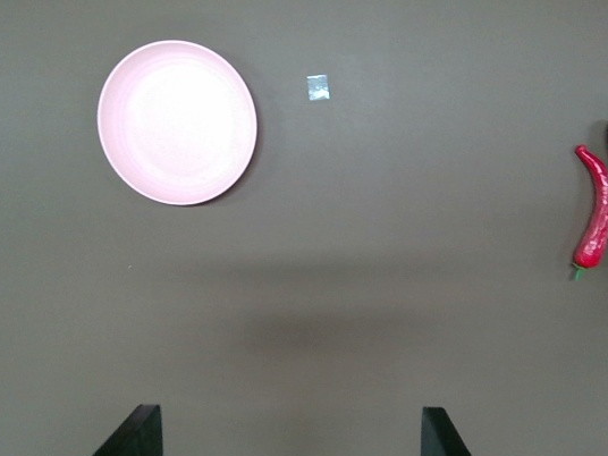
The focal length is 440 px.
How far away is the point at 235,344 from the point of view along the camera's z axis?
0.616 meters

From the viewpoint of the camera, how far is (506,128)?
558 millimetres

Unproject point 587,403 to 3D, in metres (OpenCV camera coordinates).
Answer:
(0.407, 0.252, 0.600)

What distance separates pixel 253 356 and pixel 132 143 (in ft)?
1.079

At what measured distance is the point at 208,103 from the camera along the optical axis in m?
0.567

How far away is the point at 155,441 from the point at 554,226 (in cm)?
57.8

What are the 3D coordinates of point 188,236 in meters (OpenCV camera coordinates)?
(-0.155, 0.012, 0.598)

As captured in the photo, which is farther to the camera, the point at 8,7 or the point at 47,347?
the point at 47,347

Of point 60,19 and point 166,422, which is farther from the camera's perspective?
point 166,422

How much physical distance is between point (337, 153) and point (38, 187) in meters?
0.402

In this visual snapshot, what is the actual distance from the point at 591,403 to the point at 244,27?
2.292 feet

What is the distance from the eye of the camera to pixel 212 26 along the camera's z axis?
0.560m

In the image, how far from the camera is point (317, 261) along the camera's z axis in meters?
0.594

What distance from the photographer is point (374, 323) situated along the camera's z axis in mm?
601

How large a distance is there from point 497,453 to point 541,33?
57.7cm

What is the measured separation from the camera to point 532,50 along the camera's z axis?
543 millimetres

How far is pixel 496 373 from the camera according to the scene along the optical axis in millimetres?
601

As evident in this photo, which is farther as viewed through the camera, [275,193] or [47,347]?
[47,347]

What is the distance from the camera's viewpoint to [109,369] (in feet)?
2.071

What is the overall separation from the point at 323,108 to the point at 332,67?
5.1 cm

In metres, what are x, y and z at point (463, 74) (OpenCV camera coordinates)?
(0.200, -0.192, 0.551)
